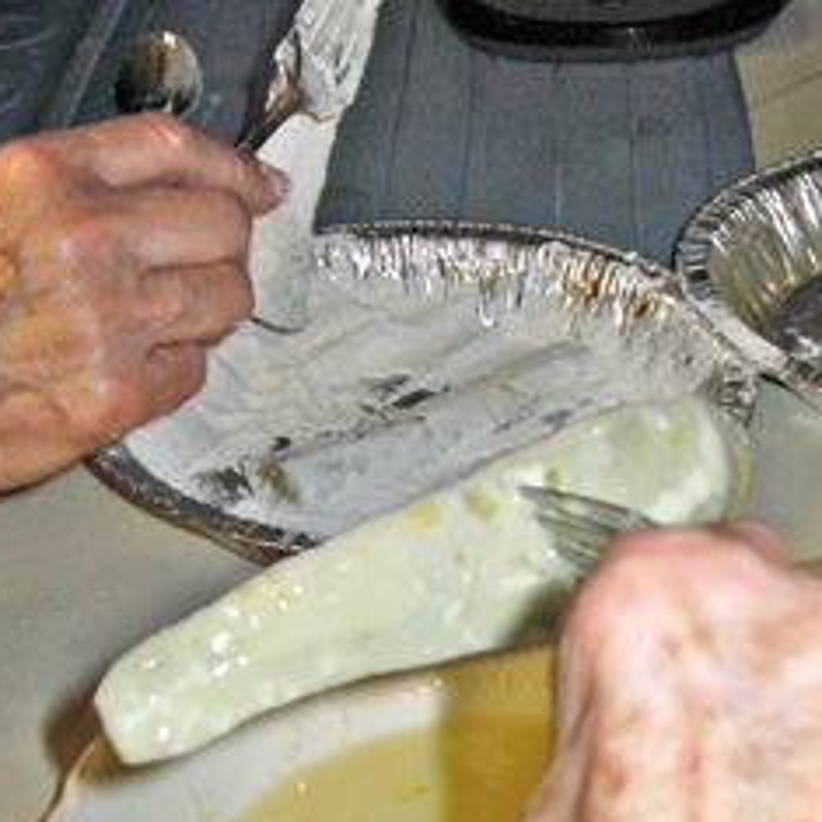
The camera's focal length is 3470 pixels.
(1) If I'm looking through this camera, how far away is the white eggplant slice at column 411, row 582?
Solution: It's 86.6 centimetres away.
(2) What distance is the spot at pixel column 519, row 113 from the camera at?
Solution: 138.1 centimetres.
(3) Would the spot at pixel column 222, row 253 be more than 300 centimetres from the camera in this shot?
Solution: no
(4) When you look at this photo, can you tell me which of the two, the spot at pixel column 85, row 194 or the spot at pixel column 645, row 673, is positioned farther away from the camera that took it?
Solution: Farther: the spot at pixel column 85, row 194
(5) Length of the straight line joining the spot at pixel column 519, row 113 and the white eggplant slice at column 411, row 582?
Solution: About 55.3 centimetres, straight-line.
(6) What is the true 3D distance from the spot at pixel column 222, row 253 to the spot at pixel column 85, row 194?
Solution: Estimated: 4.7 centimetres.
